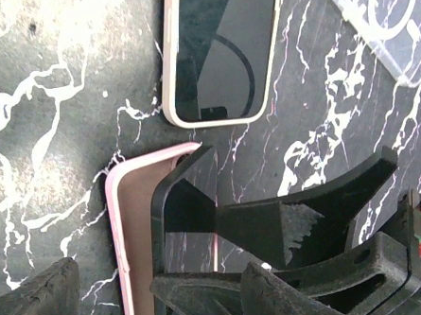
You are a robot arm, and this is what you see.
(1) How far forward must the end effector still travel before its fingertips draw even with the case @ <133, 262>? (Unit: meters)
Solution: approx. 0.074 m
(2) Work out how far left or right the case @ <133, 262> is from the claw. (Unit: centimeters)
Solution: left: 1.9 cm
